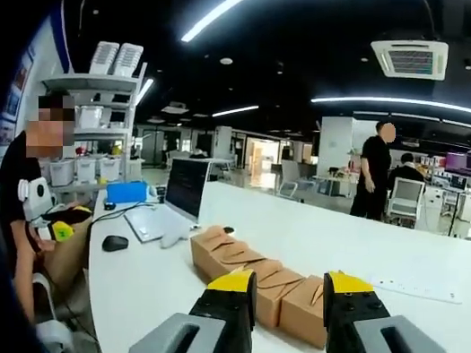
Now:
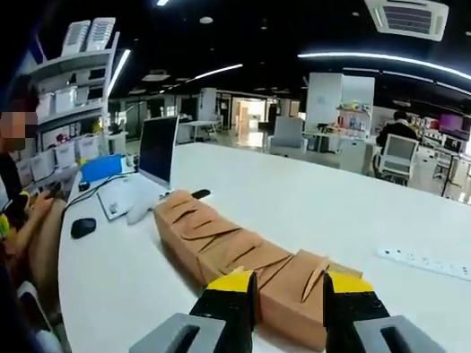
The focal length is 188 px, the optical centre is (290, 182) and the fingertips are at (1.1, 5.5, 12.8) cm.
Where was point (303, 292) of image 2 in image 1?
[312, 299]
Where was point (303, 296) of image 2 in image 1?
[312, 301]
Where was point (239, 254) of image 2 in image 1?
[265, 276]
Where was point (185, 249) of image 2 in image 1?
[222, 271]
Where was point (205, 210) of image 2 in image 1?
[239, 244]
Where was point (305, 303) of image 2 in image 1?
[314, 306]
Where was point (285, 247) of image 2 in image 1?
[300, 273]
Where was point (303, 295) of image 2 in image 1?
[312, 301]
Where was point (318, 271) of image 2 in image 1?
[323, 282]
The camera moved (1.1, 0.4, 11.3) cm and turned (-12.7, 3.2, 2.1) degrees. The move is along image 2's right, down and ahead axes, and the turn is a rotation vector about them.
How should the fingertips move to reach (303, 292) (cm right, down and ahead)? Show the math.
Same point in image 1: (312, 299)
Lens distortion: too large to triangulate
Depth ≈ 18.3 cm
Right of the camera ≈ 1.4 cm
Down from the camera ≈ 12.2 cm
From the fingertips = (right, down, depth) − fingertips = (1.4, 12.2, 18.3) − (1.1, 5.5, 12.8) = (0.3, 6.7, 5.5) cm
Between the fingers? no
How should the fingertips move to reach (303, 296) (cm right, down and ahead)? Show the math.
Same point in image 1: (312, 301)
Lens distortion: too large to triangulate
Depth ≈ 17.7 cm
Right of the camera ≈ 1.4 cm
Down from the camera ≈ 12.3 cm
From the fingertips = (right, down, depth) − fingertips = (1.4, 12.3, 17.7) − (1.1, 5.5, 12.8) = (0.3, 6.8, 4.9) cm
Between the fingers? no
